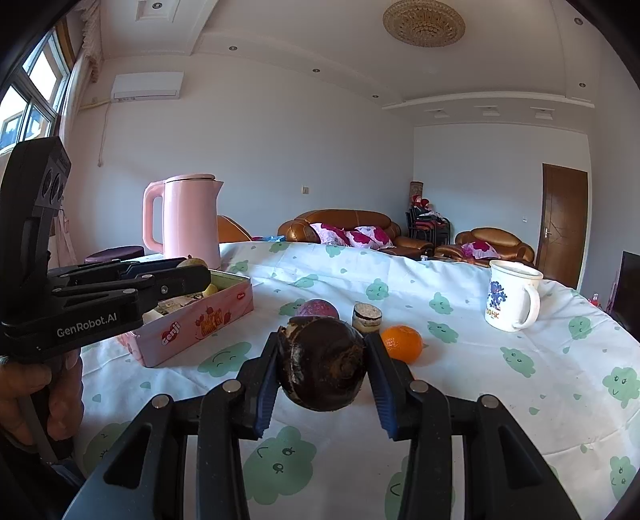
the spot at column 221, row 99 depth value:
2.06 m
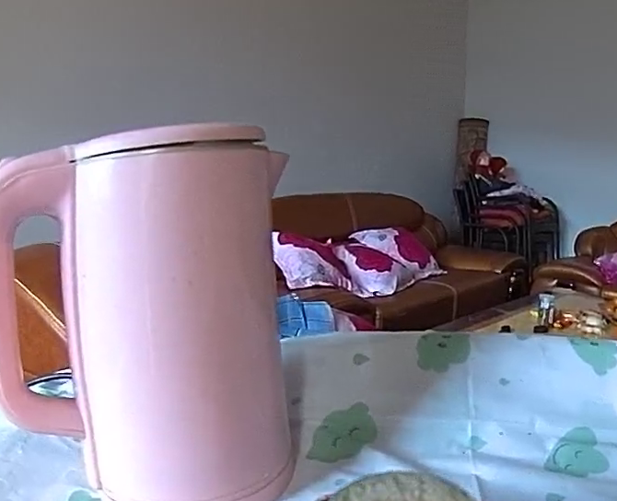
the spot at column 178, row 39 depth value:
2.72 m
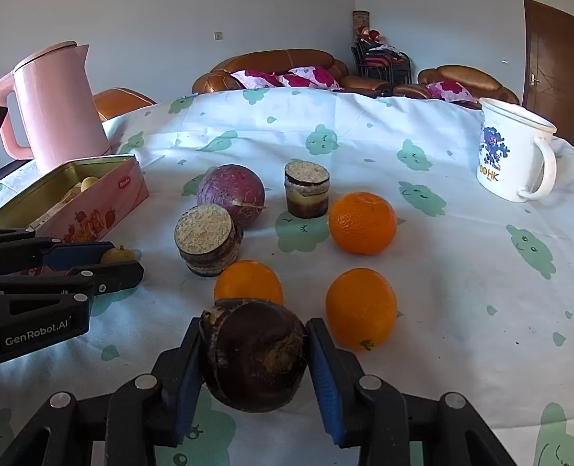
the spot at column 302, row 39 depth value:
3.12 m
